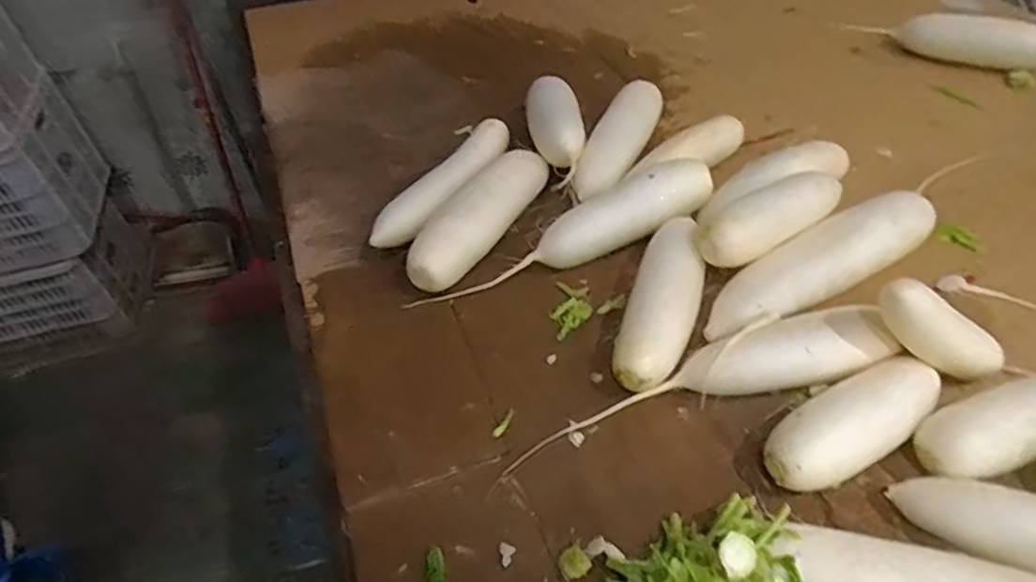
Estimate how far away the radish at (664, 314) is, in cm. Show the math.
Endpoints: (692, 218), (635, 392)
Actual span ≈ 17.8 cm
Span in pixels = √((692 - 635)² + (392 - 218)²) = 183 px
Focal length ≈ 650 px
Distance from the camera = focal length · actual span / span in pixels = 650 · 17.8 / 183 = 63.2 cm
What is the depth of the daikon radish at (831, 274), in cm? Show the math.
Endpoints: (706, 323), (935, 208)
Actual span ≈ 25.8 cm
Span in pixels = √((935 - 706)² + (323 - 208)²) = 256 px
Distance from the camera = focal length · actual span / span in pixels = 650 · 25.8 / 256 = 65.5 cm
